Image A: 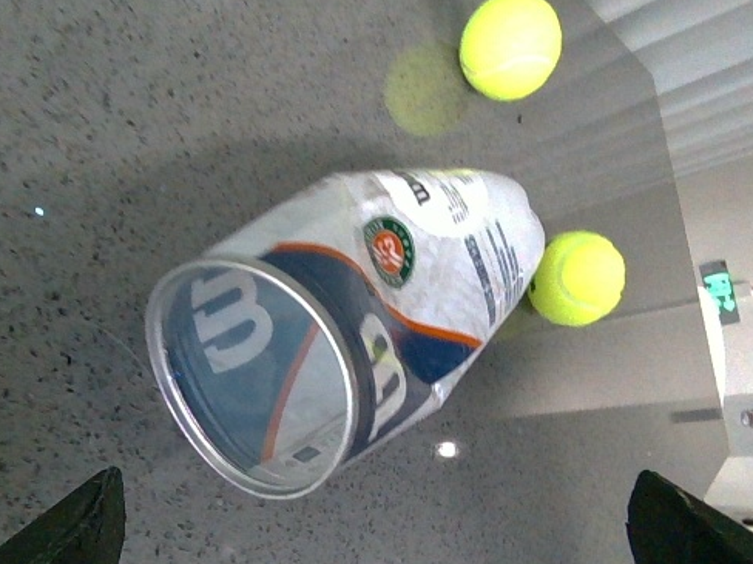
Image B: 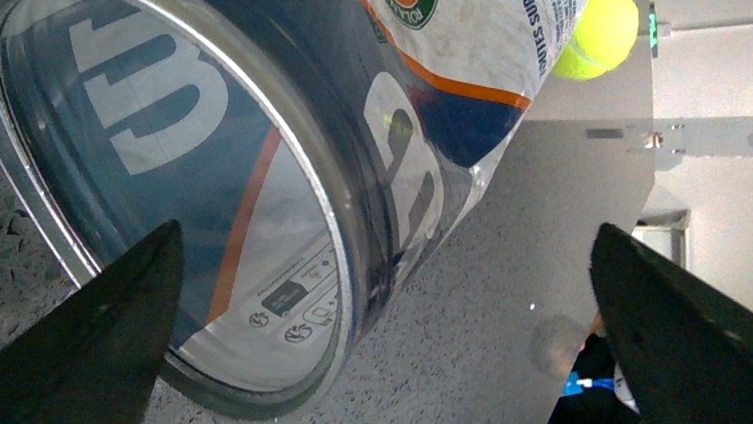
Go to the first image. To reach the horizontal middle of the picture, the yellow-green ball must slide left.
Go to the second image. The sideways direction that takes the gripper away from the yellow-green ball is left.
